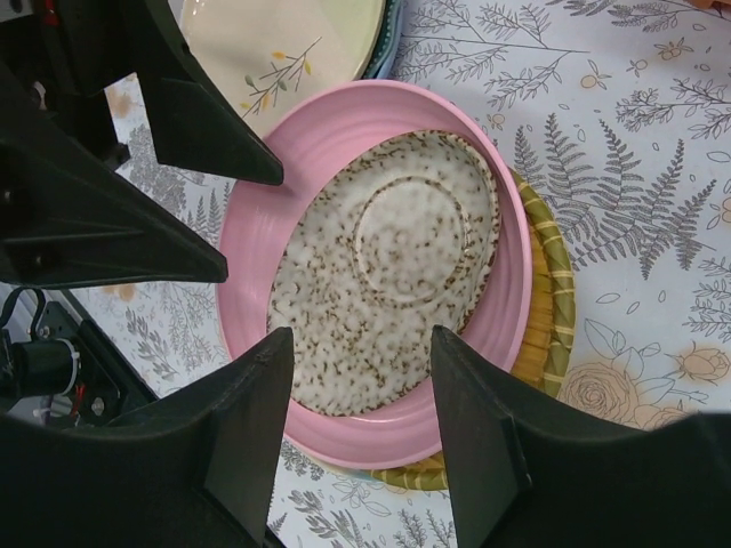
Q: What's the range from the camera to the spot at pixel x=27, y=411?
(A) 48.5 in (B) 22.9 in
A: B
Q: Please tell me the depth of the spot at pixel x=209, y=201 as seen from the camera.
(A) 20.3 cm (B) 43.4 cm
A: B
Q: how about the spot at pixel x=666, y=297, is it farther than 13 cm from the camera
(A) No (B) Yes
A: B
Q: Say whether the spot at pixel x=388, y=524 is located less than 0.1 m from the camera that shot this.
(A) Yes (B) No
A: B
